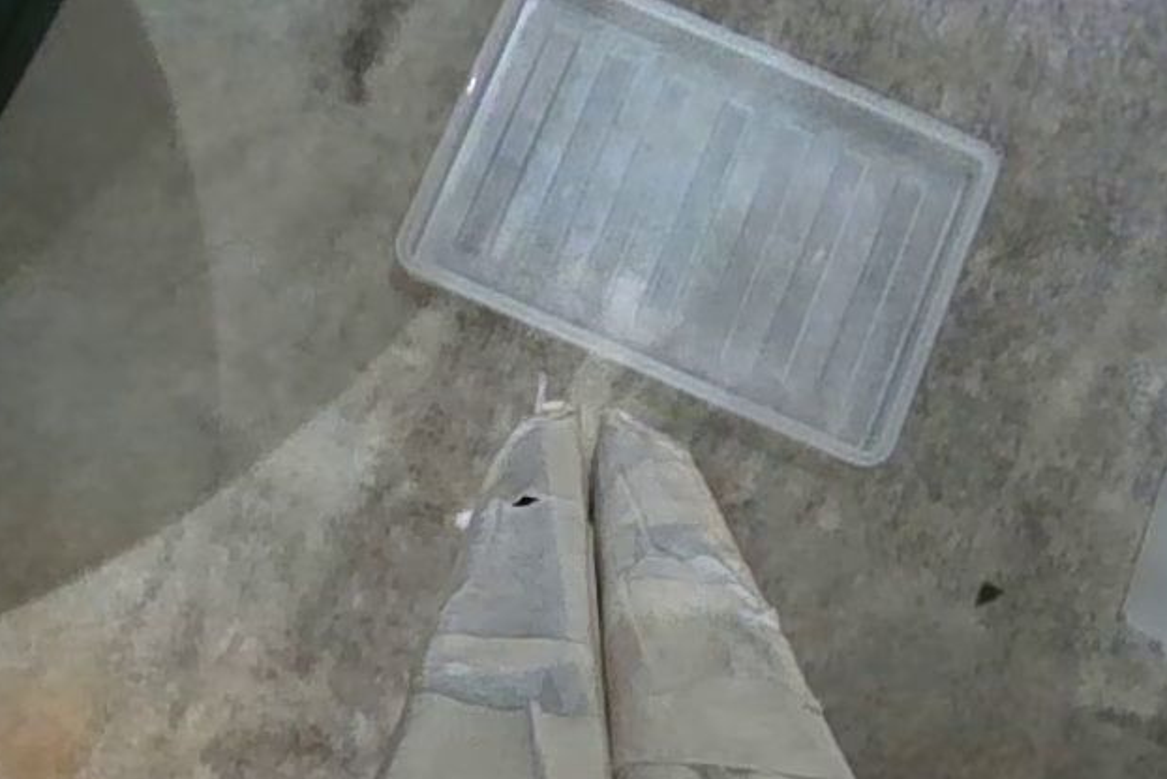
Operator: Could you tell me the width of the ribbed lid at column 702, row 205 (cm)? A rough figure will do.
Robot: 19
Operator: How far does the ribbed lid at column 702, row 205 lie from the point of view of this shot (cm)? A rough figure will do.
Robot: 63
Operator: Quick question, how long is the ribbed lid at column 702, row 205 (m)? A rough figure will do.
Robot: 0.28
